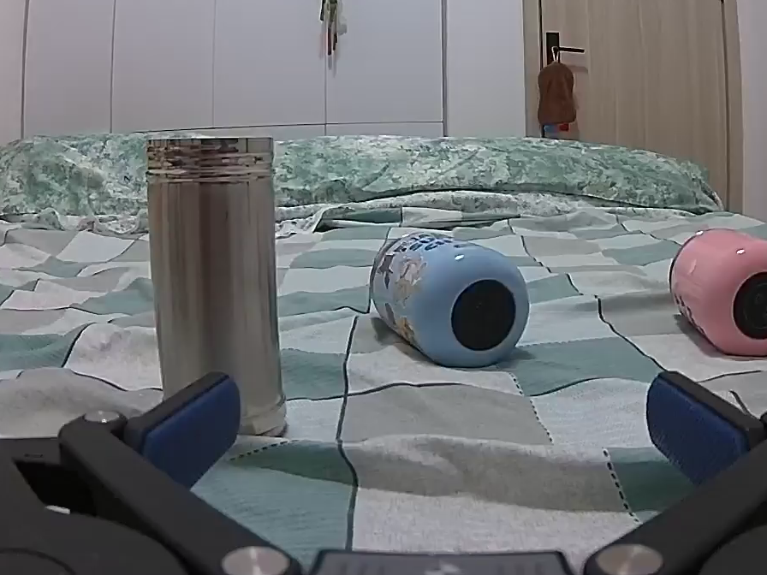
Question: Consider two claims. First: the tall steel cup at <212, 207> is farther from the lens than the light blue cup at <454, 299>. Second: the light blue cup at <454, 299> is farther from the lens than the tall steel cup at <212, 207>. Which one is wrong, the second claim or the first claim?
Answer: the first claim

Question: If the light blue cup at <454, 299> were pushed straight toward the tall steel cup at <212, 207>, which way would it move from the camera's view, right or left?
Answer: left

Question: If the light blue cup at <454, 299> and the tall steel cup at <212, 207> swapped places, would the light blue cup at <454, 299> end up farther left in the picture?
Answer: yes

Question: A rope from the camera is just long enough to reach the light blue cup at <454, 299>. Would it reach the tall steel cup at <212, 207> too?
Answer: yes

